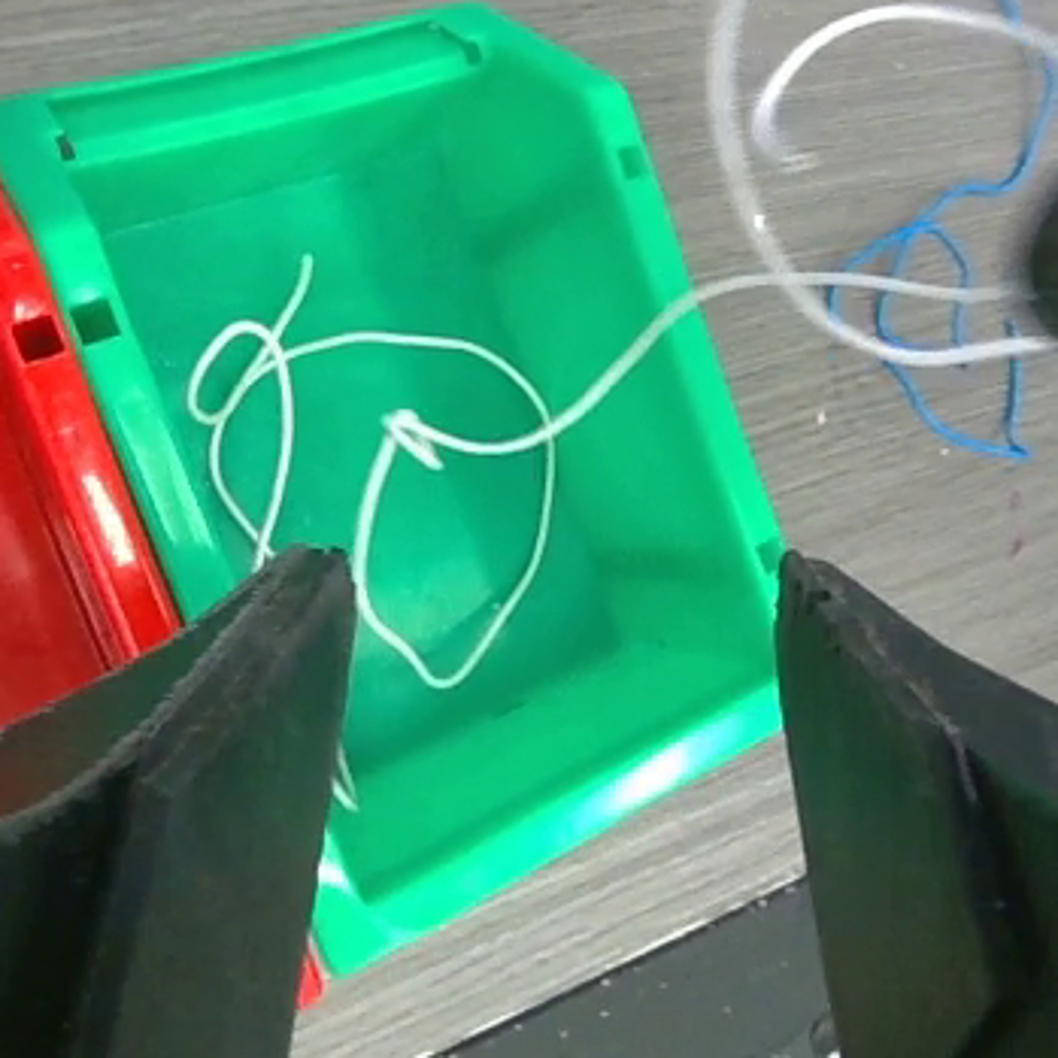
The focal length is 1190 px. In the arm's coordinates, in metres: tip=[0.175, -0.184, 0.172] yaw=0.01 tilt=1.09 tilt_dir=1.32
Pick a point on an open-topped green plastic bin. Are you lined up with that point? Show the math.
Open-topped green plastic bin: pixel (253, 80)
Where the gripper would land if lowered vertically: (284, 601)
Offset right in the picture ≈ -0.020 m
Offset up in the picture ≈ 0.110 m
Picture right, in the arm's axes = (cos(yaw), sin(yaw)) = (cos(0.01), sin(0.01)) = (1.000, 0.010)
Picture up, in the arm's axes = (-sin(yaw), cos(yaw)) = (-0.010, 1.000)
Move = offset right × picture right + offset up × picture up = -0.020 × (1.000, 0.010) + 0.110 × (-0.010, 1.000) = (-0.021, 0.110) m
New position = tip + move = (0.175, -0.184) + (-0.021, 0.110) = (0.154, -0.074) m
Distance to move = √((-0.021)² + 0.110²) = 0.112 m
Lined up (within 0.02 m)? 0.112 ≥ 0.02, so no
